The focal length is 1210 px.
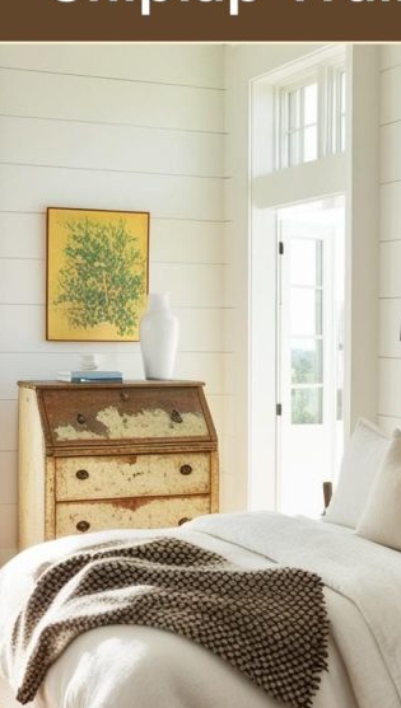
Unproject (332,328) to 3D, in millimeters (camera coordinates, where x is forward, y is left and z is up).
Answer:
(6454, -707, 135)

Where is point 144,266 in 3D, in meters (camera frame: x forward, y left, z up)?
(6.33, 0.29, 0.45)

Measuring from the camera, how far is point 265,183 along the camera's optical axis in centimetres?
615

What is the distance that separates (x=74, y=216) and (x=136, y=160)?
1.54 feet

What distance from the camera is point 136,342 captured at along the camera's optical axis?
630 cm

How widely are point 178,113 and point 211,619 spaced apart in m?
4.11

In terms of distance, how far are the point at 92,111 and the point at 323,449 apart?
2.12 meters

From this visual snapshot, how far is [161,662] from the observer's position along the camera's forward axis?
263cm

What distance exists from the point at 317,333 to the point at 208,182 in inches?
39.2

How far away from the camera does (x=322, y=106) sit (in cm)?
581

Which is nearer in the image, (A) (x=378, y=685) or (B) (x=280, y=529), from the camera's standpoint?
(A) (x=378, y=685)

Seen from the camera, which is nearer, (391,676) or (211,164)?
(391,676)

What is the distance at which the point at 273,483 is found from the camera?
6.25 meters

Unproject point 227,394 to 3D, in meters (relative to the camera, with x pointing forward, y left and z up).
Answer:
(6.49, -0.14, -0.22)

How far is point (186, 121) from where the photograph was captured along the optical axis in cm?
647

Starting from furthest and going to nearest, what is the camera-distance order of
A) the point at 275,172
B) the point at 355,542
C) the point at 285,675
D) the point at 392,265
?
the point at 275,172 → the point at 392,265 → the point at 355,542 → the point at 285,675

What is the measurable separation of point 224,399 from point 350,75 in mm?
2006

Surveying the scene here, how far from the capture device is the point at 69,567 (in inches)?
129

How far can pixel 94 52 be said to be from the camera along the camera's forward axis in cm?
630

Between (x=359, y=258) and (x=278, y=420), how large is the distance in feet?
4.60

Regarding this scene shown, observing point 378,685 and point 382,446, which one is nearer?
point 378,685

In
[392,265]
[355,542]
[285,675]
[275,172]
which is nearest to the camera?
[285,675]

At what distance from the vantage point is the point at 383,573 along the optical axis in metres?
3.04
